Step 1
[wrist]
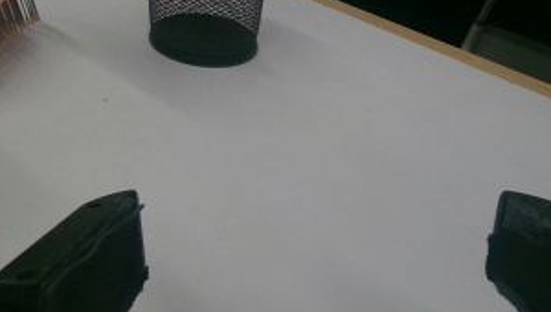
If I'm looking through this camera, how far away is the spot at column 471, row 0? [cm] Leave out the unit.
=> 146.6
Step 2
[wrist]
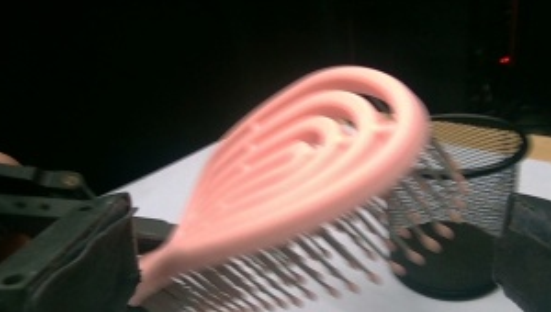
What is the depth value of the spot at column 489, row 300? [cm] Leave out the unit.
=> 24.8
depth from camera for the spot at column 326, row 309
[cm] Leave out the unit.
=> 26.7
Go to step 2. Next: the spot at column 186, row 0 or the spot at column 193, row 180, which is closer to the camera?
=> spot at column 193, row 180
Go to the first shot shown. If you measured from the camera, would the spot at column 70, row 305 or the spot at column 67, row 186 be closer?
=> spot at column 70, row 305
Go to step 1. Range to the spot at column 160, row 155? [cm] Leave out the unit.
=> 20.8
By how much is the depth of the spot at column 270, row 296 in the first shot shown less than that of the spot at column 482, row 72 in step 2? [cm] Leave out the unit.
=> 160.3
